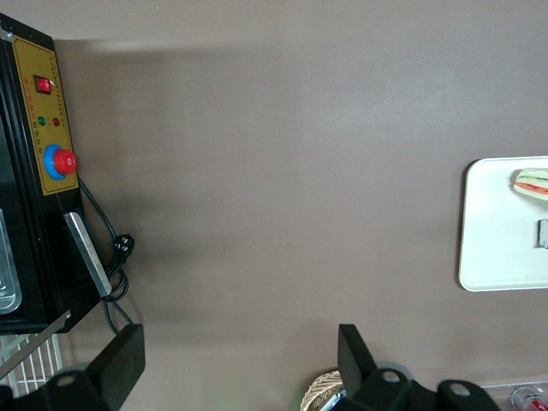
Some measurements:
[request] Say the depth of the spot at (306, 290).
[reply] 63.9 cm.
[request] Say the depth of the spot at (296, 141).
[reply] 57.8 cm.
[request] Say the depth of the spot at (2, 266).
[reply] 40.4 cm.
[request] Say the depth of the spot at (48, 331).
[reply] 46.6 cm.
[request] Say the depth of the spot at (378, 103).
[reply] 56.6 cm.
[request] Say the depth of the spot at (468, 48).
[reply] 55.0 cm.
